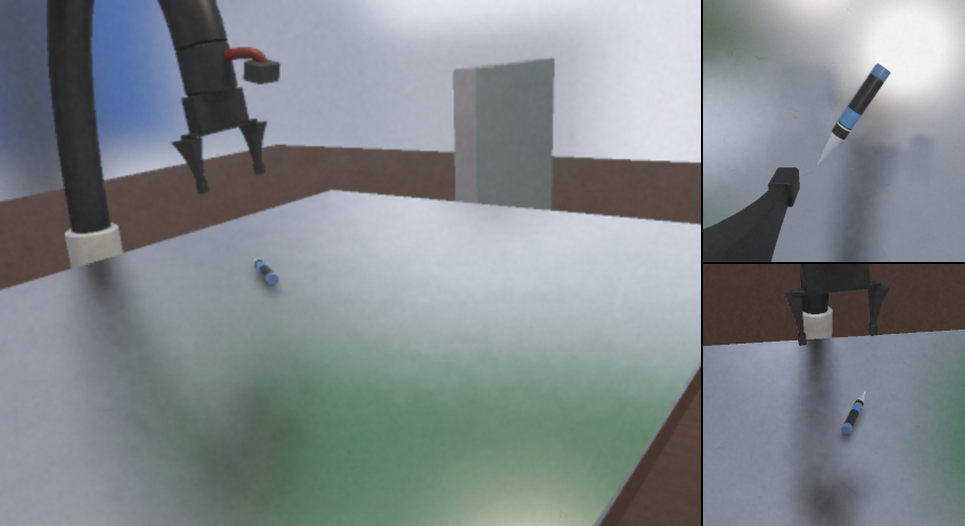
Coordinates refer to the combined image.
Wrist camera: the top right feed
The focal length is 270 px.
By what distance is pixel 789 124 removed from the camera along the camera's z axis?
0.896 feet

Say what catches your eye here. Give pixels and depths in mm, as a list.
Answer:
- marker [856,108]: 245 mm

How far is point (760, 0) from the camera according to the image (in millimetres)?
249

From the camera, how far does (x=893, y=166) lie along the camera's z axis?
27.0 centimetres

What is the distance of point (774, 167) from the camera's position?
0.286 meters

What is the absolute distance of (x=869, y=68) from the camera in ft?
0.822

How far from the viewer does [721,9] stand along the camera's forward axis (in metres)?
0.256

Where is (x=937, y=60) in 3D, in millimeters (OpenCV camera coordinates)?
(94, -64, 241)

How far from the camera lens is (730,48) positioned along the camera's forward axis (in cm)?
26.3

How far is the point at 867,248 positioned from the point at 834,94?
0.561 ft

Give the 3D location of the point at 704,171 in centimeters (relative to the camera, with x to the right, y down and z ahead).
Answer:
(-13.3, 4.2, 29.7)

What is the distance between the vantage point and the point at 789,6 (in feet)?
0.811

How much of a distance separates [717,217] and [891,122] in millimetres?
213

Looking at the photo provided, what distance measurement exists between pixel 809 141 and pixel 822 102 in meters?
0.041

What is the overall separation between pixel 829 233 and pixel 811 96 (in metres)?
0.148
